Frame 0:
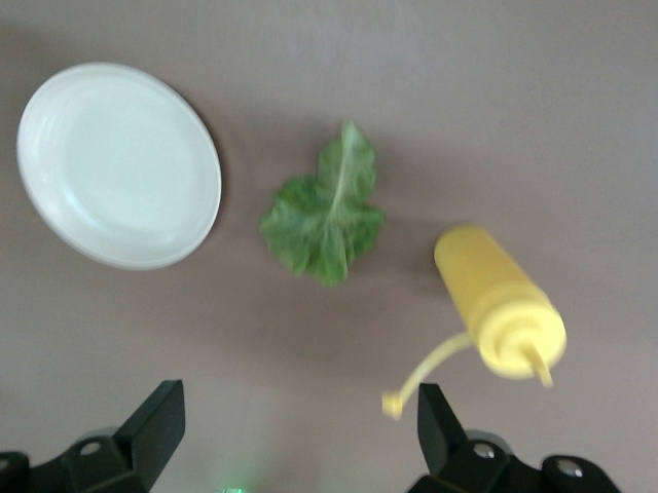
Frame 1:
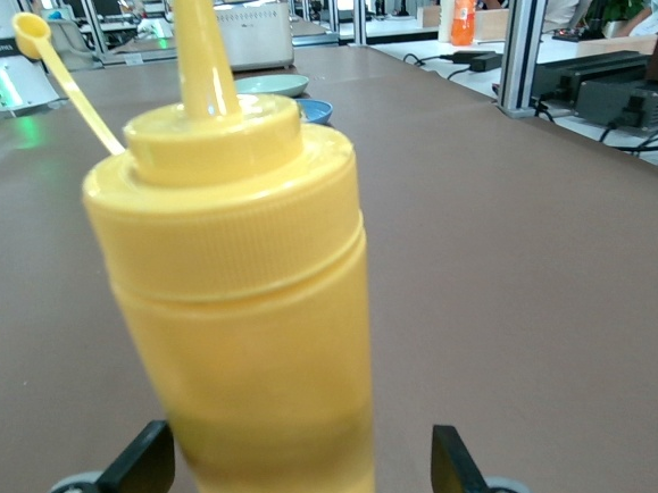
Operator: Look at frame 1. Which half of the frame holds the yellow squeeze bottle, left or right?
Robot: Left
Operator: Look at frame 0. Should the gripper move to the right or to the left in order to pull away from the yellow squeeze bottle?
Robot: Left
